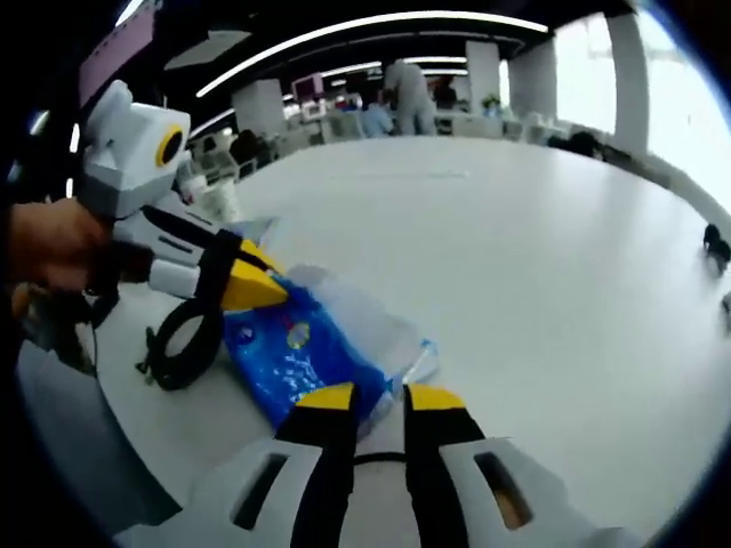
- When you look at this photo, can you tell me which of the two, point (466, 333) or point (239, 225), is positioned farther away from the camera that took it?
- Point (239, 225).
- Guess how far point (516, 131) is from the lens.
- 230.0 cm.
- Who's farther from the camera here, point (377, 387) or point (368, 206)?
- Point (368, 206).
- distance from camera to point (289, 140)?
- 304.9 cm.
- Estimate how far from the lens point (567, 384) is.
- 11.5 cm.
